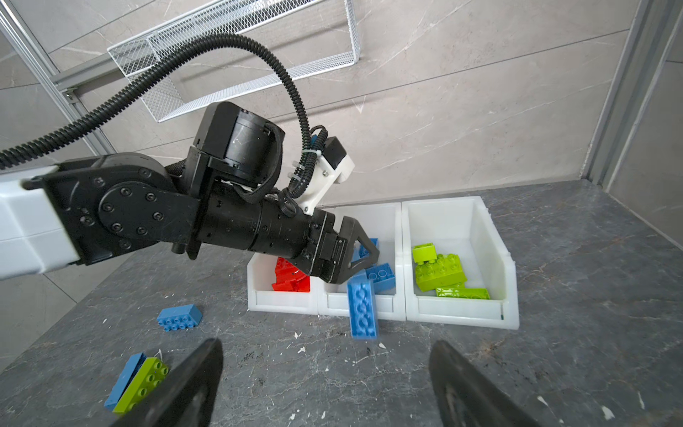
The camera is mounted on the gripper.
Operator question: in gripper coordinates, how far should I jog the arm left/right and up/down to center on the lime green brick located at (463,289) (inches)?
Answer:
To center the lime green brick located at (463,289) on the tool axis, the gripper moves 7.5 in to the right and 5.8 in down.
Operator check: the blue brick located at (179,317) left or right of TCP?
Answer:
Confirmed: left.
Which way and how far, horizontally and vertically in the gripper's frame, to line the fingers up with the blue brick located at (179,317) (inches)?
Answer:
To line the gripper up with the blue brick located at (179,317) in its own frame, it should move 9.8 in to the left and 9.7 in down.
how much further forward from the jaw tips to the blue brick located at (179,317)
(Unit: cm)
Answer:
Looks like 23.1 cm.
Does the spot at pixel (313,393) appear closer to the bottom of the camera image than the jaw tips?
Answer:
Yes.
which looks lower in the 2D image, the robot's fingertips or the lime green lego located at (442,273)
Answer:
In the 2D image, the robot's fingertips appear lower than the lime green lego located at (442,273).
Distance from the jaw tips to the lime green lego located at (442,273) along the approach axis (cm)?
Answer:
19.6 cm forward.
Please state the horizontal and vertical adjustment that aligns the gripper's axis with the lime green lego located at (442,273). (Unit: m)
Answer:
The sideways and vertical offset from the gripper's axis to the lime green lego located at (442,273) is 0.162 m to the right and 0.131 m down.
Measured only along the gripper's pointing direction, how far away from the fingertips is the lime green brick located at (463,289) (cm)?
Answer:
Estimated 18.4 cm.
